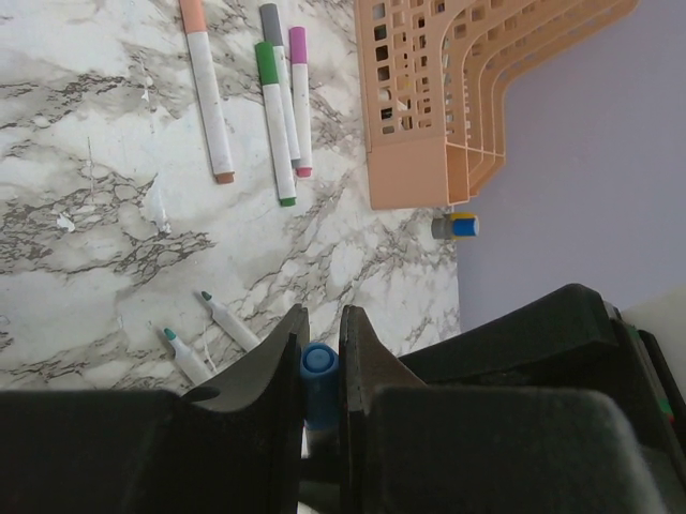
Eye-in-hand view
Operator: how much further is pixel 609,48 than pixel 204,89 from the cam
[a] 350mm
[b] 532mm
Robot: a
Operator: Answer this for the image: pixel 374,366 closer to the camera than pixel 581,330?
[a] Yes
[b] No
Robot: a
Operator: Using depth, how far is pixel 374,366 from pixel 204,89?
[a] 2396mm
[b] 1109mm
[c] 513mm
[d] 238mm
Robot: d
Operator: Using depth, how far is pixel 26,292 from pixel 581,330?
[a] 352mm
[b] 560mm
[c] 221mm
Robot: c
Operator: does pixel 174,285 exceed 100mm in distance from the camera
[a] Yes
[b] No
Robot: a
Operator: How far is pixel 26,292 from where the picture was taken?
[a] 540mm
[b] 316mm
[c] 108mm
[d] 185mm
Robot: d
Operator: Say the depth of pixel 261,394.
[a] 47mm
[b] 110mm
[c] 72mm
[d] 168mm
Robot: c
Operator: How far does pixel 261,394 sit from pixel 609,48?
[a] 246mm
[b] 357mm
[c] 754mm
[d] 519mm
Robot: c
